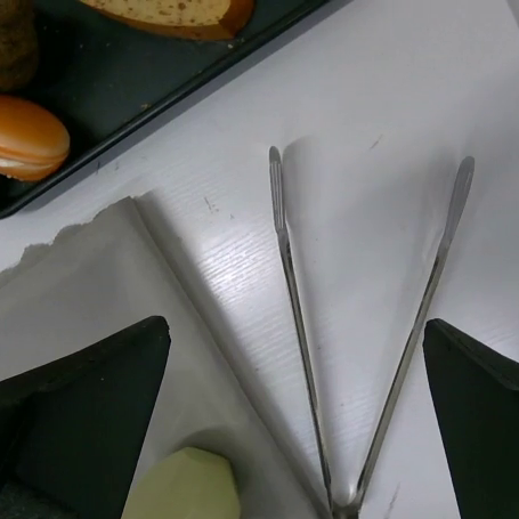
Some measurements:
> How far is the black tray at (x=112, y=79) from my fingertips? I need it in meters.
0.257
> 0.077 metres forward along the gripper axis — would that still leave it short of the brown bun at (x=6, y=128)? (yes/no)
Yes
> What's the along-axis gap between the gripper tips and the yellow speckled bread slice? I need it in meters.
0.214
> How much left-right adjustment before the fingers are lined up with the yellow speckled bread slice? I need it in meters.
left: 0.067
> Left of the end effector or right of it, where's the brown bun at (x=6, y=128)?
left
